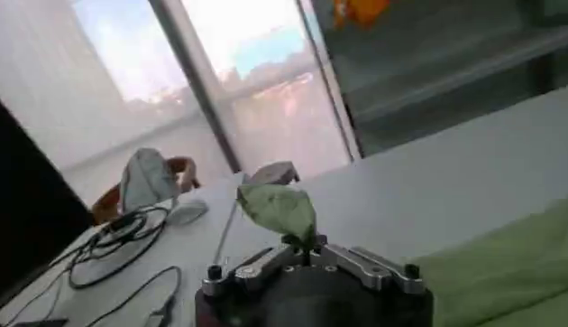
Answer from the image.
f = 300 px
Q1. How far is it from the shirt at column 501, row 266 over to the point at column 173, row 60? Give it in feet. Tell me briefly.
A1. Roughly 5.8 ft in a straight line.

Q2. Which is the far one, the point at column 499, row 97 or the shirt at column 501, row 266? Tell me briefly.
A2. It would be the point at column 499, row 97.

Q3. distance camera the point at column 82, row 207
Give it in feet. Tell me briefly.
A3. Roughly 2.2 ft from the viewpoint.

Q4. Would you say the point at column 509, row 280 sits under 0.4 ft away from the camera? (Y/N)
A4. N

